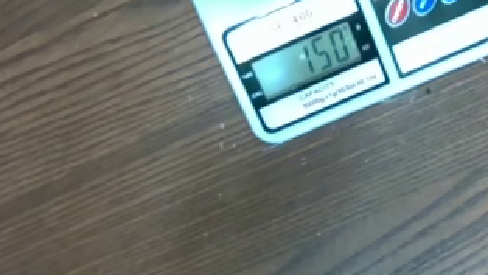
Q: Does the scale at (453, 33) sit beyond the 0.1 m mark from the camera? (Y/N)
A: Y
Q: Determine whether the display at (310, 53) is positioned at a distance of less than 0.33 m from the camera. (Y/N)
A: Y
Q: Estimate depth: point (485, 259). Report lengths in m. Tell me briefly.
A: 0.268 m from the camera.
Q: What's the camera's distance to point (19, 171) (m)? Tell me briefly.
A: Estimated at 0.303 m.
Q: Depth estimate for point (149, 222), please. Report lengths in m. Tell me briefly.
A: Close to 0.295 m.
Q: Find the depth of point (133, 165). Report lengths in m. Tell me briefly.
A: It's 0.293 m away.
Q: I'd like the distance from the camera to point (114, 123). Report lengths in m. Tell me briefly.
A: Approximately 0.292 m.
Q: Please tell me the depth of point (75, 262) as seen from the camera. Report lengths in m. Tell me briefly.
A: 0.304 m, roughly.
